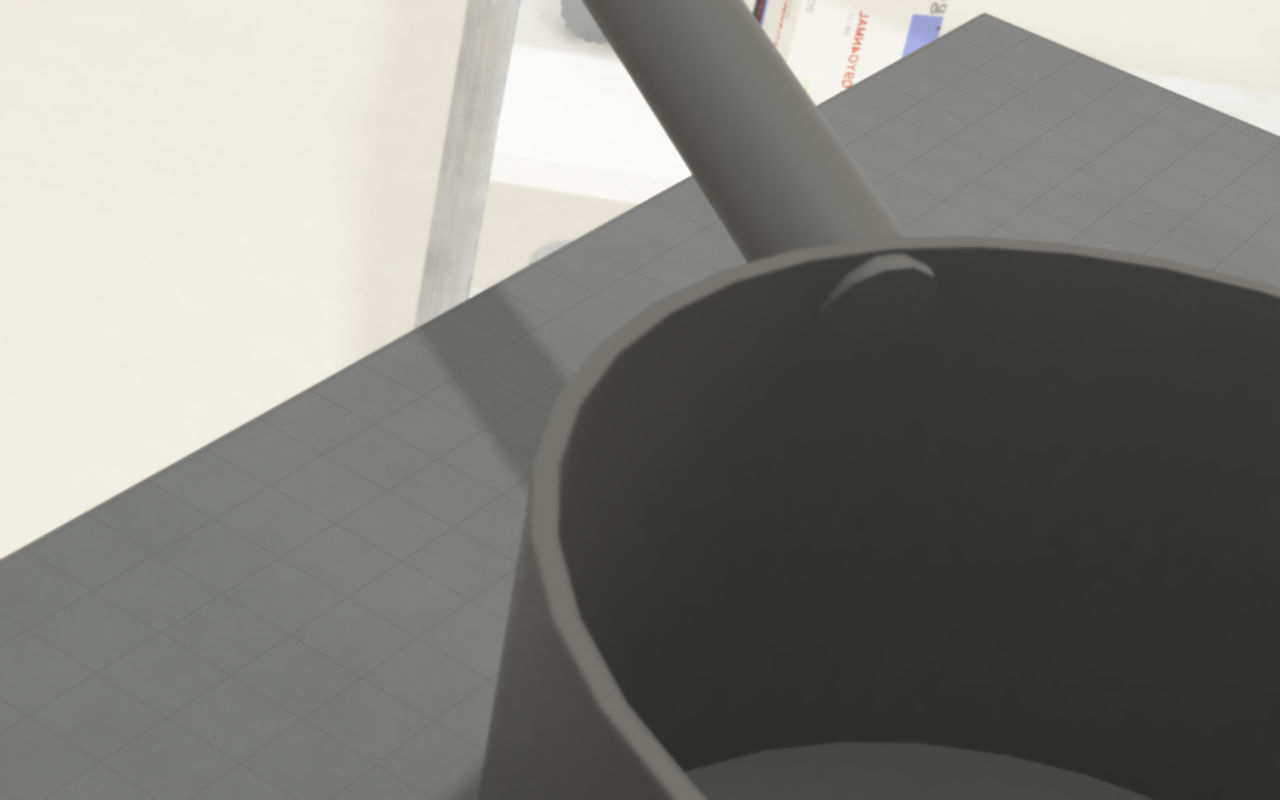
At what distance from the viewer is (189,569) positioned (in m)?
0.425

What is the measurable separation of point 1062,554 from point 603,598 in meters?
0.083

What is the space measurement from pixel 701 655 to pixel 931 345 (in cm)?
5.8

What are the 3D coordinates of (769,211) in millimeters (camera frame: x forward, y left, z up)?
(371, -19, 27)

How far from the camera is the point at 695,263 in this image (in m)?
0.547

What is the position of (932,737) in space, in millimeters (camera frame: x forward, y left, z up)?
(415, -47, -55)

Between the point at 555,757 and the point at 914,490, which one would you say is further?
the point at 914,490

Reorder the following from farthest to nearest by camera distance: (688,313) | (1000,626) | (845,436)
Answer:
(1000,626) > (845,436) > (688,313)

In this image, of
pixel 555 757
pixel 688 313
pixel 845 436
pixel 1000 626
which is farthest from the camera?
pixel 1000 626

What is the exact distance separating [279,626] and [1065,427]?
131 millimetres

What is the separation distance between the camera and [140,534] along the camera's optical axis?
431 millimetres

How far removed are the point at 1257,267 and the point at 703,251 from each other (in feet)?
0.450

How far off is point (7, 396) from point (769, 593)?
1.752m

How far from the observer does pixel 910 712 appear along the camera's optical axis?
0.412 m

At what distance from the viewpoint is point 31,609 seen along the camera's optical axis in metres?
0.409

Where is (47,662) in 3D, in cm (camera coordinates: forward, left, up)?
(39.9, 9.2, -4.1)

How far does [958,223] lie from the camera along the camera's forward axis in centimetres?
58.6

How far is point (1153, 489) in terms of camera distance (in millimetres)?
390

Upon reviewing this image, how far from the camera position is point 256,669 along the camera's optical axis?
0.407 metres

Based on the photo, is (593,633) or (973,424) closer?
(593,633)

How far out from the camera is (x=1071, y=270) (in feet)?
1.220

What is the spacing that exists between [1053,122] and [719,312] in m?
0.318
